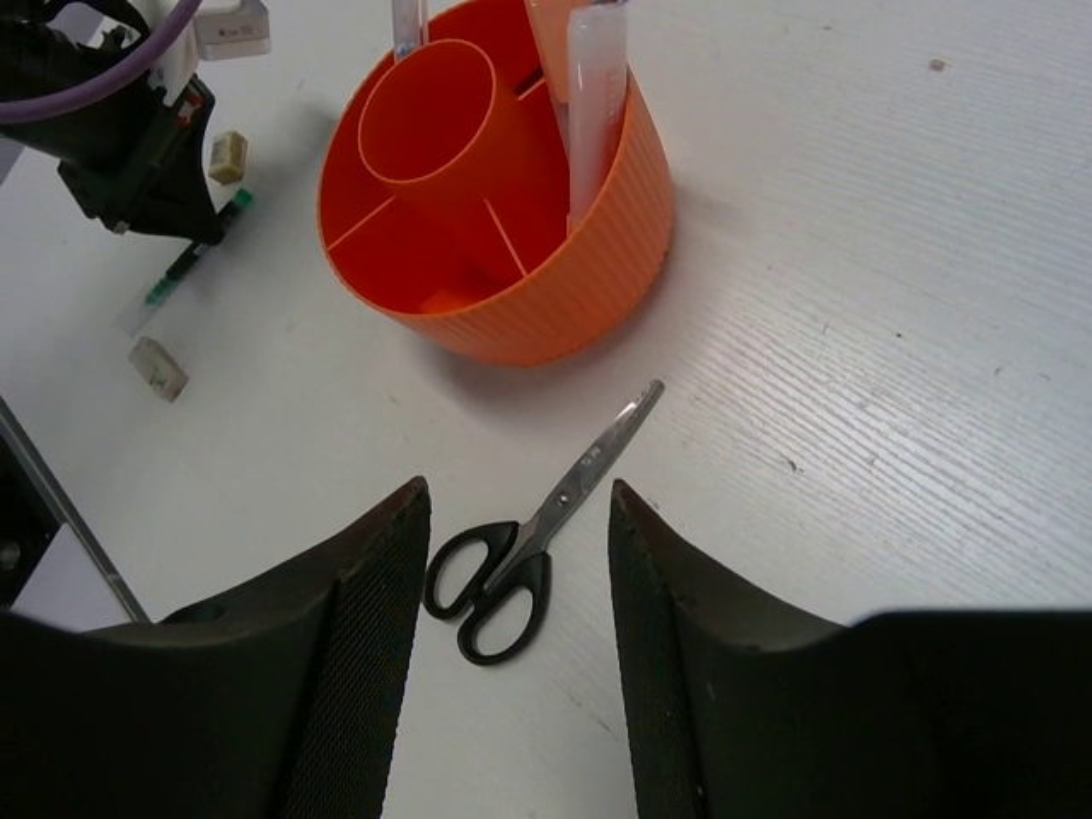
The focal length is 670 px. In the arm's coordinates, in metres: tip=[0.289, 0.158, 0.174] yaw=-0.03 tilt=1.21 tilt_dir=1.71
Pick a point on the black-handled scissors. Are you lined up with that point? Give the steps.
Black-handled scissors: at (517, 562)
Where the gripper would land if lowered vertically: (687, 554)
Error right in the picture ≈ -0.080 m
Error up in the picture ≈ -0.001 m
Picture right, in the arm's axes = (cos(yaw), sin(yaw)) = (cos(-0.03), sin(-0.03)) = (1.000, -0.030)
Picture up, in the arm's axes = (-sin(yaw), cos(yaw)) = (0.030, 1.000)
Move = error right × picture right + error up × picture up = -0.080 × (1.000, -0.030) + (-0.001) × (0.030, 1.000) = (-0.080, 0.001) m
Target = tip + move = (0.289, 0.158) + (-0.080, 0.001) = (0.209, 0.159) m
Length of the move = √((-0.080)² + 0.001²) = 0.080 m
Lined up (within 0.02 m)? 0.080 ≥ 0.02, so no
